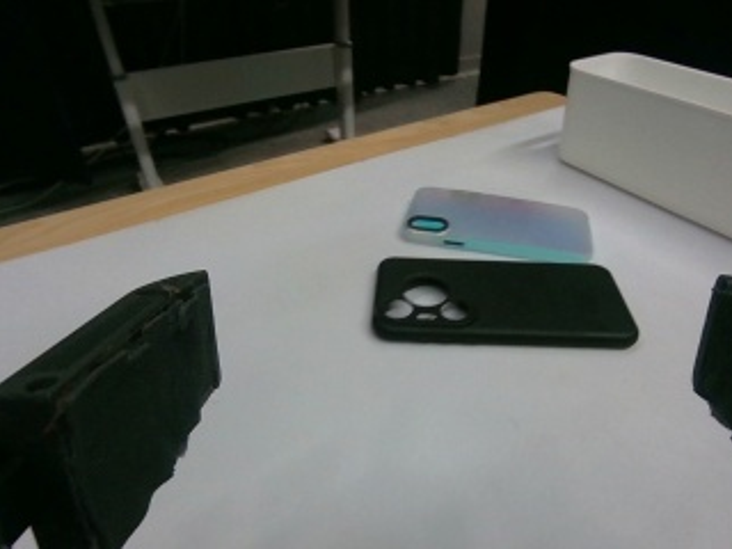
Assuming x increases rightward, does the black phone case located at x=502, y=305 have a smaller x-coordinate than the image's centre pixel? -> no
Which side of the iridescent blue phone case located at x=497, y=225 would you tap to send it toward the middle of the picture, left or right? -> right
A card covers exactly one half of the image, right or left. Which half must it be if the black phone case located at x=502, y=305 is hidden? -> right
Which half of the frame is the better place to drop a tool that must not touch the iridescent blue phone case located at x=497, y=225, right or left? -> left
